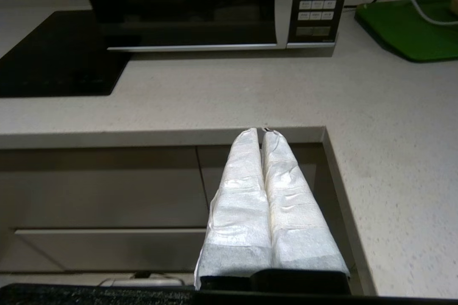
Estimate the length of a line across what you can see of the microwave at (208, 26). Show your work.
Real size ≈ 47.4 cm
Opposite edges: (99, 26), (337, 26)
Apparent size = 337 − 99 = 238 px
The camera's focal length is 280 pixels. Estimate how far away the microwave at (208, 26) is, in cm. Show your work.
Distance from the camera = focal length × real size / apparent size = 280 × 47.4 / 238 = 55.8 cm
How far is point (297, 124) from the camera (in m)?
0.454
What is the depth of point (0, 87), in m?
0.565
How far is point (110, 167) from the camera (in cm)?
54.3
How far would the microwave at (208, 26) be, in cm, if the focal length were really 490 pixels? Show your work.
Distance from the camera = focal length × real size / apparent size = 490 × 47.4 / 238 = 97.6 cm
